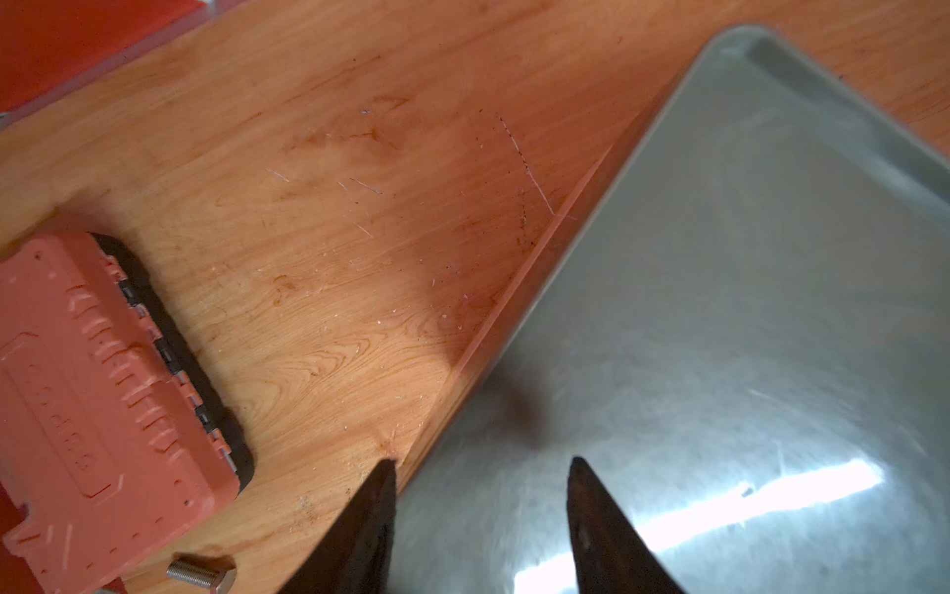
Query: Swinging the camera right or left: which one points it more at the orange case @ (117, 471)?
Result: left
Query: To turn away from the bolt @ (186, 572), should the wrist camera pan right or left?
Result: right
